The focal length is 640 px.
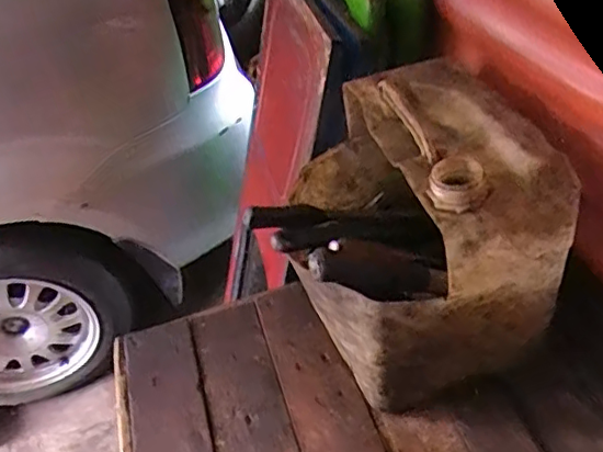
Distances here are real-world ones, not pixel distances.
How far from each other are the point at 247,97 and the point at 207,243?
39.3cm

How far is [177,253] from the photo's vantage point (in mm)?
1630

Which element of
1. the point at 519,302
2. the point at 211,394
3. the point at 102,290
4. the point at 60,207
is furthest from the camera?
the point at 102,290

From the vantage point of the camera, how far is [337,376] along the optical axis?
82.8 centimetres

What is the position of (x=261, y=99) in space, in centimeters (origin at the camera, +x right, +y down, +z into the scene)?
(-7.5, -23.9, 119.7)

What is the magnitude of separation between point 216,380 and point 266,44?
597 mm

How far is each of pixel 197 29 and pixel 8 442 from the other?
3.838ft

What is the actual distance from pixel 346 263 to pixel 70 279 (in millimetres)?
1022

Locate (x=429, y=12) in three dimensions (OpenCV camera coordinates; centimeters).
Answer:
(18.0, -30.1, 89.6)

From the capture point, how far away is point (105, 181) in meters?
1.452

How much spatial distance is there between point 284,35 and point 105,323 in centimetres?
95.1

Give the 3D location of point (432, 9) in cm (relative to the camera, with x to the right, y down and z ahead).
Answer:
(18.4, -30.4, 89.3)

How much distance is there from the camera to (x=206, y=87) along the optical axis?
1.471m

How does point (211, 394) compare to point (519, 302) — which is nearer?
point (519, 302)

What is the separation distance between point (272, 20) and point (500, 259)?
0.635m

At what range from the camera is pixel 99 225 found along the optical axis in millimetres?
1463

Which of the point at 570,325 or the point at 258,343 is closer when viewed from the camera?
the point at 570,325

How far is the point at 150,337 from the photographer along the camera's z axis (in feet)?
2.955

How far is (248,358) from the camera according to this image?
0.859 metres

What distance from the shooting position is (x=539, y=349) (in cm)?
75.7

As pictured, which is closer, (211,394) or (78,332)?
(211,394)

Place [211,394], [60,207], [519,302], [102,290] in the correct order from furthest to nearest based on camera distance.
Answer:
[102,290] > [60,207] > [211,394] > [519,302]

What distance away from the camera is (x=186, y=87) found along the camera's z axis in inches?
57.54
